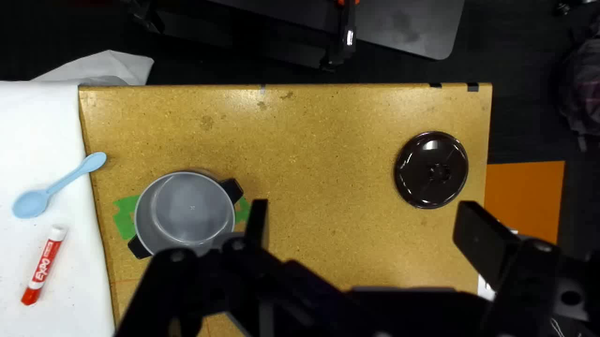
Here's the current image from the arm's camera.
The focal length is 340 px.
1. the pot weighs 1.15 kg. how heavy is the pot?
1.15 kg
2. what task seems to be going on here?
it looks like a robot is handling a pot and its lid, though the exact task isn't clear.
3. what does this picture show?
it's a top-down view of a tan surface with a pot, a round lid, a spoon and a marker, with a black gripper in the foreground.
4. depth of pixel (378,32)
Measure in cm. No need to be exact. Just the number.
50
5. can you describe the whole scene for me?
a tan board-like surface seen from above holds a grey pot with dark handles on the left and a shiny dark round lid on the right. a light blue spoon and a red and white expo marker lie on white cloth at the left edge. black gripper parts poke in from the bottom, and the surroundings are mostly dark with an orange patch on the right.
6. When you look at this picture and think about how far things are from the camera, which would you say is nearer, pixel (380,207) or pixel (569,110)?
pixel (380,207)
